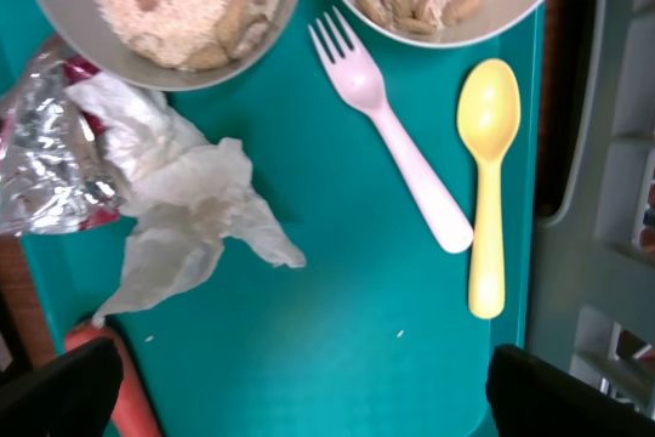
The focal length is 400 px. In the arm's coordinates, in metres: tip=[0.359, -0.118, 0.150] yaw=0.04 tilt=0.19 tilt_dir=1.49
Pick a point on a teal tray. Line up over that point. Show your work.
Teal tray: pixel (337, 347)
Where the gripper would land: (298, 209)
Error right in the picture ~ 0.027 m
Error up in the picture ~ -0.097 m
Picture right, in the arm's axes = (cos(yaw), sin(yaw)) = (cos(0.04), sin(0.04)) = (0.999, 0.040)
Picture up, in the arm's axes = (-sin(yaw), cos(yaw)) = (-0.040, 0.999)
Move = error right * picture right + error up * picture up = 0.027 * (0.999, 0.040) + (-0.097) * (-0.040, 0.999) = (0.031, -0.096) m
Goal = tip + move = (0.359, -0.118) + (0.031, -0.096) = (0.390, -0.214) m
Distance to move = sqrt(0.031**2 + (-0.096)**2) = 0.101 m
Lined up before the move (within 0.02 m)? 0.101 >= 0.02, so no
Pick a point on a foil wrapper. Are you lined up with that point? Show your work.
Foil wrapper: pixel (35, 183)
Where the gripper would land: (298, 209)
Error right in the picture ~ -0.138 m
Error up in the picture ~ 0.021 m
Picture right, in the arm's axes = (cos(yaw), sin(yaw)) = (cos(0.04), sin(0.04)) = (0.999, 0.040)
Picture up, in the arm's axes = (-sin(yaw), cos(yaw)) = (-0.040, 0.999)
Move = error right * picture right + error up * picture up = -0.138 * (0.999, 0.040) + 0.021 * (-0.040, 0.999) = (-0.139, 0.015) m
Goal = tip + move = (0.359, -0.118) + (-0.139, 0.015) = (0.220, -0.103) m
Distance to move = sqrt((-0.139)**2 + 0.015**2) = 0.140 m
Lined up (within 0.02 m)? 0.140 >= 0.02, so no
